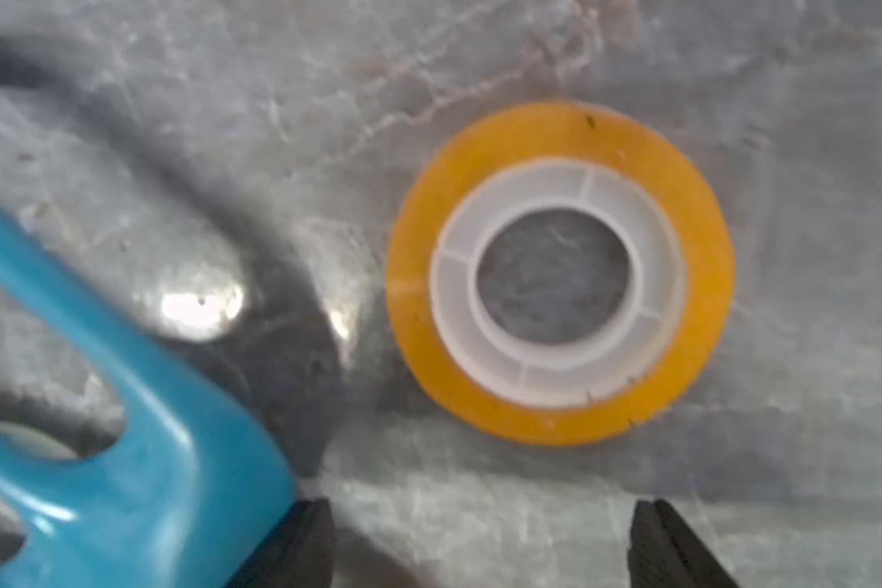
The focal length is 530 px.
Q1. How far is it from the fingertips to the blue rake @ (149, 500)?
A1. approx. 5.4 centimeters

